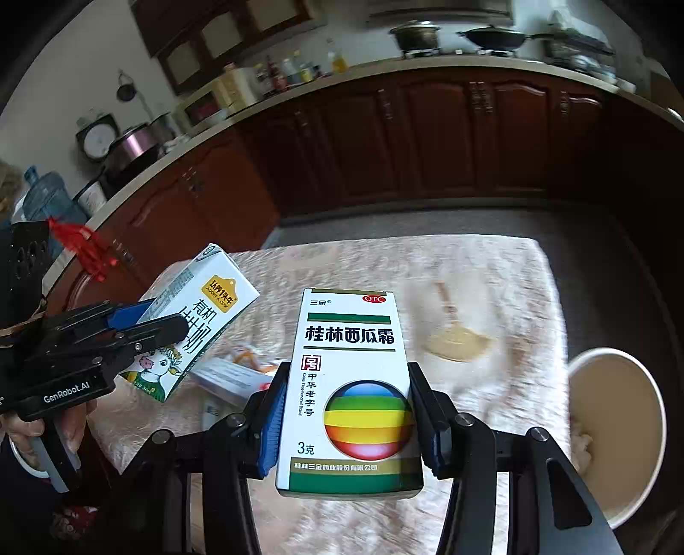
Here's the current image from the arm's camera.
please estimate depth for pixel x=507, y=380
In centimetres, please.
19.9 centimetres
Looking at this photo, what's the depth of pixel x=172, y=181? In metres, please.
0.809 metres
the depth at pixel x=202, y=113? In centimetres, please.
114.8 centimetres
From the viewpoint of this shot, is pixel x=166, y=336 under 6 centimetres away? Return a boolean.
False
